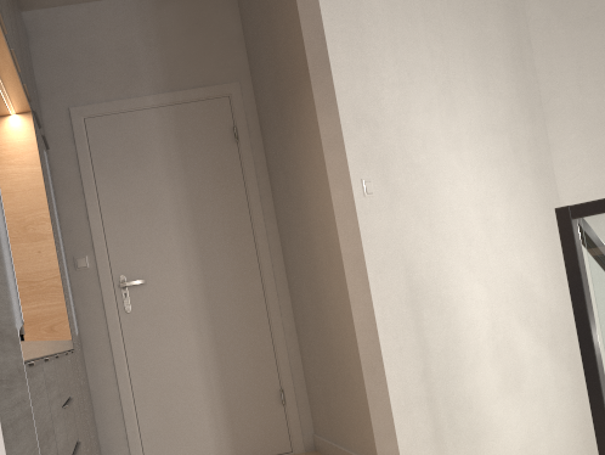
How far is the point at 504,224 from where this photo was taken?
577cm

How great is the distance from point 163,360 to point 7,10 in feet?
7.84

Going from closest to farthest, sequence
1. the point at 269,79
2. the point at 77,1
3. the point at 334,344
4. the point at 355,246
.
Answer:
the point at 355,246
the point at 334,344
the point at 269,79
the point at 77,1

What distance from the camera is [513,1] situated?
21.0 feet

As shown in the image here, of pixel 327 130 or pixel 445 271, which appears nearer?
pixel 327 130

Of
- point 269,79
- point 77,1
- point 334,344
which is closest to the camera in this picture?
point 334,344

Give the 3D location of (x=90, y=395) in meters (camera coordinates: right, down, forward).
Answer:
(-1.15, 0.91, 5.74)

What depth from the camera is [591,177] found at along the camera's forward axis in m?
6.50

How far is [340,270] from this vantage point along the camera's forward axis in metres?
4.71

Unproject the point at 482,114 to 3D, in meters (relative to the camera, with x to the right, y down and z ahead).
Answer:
(0.94, -0.58, 5.79)

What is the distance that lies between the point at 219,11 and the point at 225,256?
4.55ft

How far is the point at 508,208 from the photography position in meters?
5.84

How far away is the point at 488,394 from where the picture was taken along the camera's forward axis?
5.27 meters

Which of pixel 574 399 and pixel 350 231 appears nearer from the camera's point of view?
pixel 350 231

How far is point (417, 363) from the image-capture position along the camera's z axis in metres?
4.77

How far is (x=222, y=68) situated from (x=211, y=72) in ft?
0.22

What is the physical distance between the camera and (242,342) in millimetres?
6042

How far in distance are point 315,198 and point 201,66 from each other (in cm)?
154

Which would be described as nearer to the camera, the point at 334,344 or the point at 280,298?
the point at 334,344

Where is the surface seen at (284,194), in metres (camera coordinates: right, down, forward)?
(-0.10, -0.17, 5.75)

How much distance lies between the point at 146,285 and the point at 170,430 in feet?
2.69

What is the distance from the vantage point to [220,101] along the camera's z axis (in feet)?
20.2

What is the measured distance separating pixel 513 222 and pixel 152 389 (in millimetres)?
2169
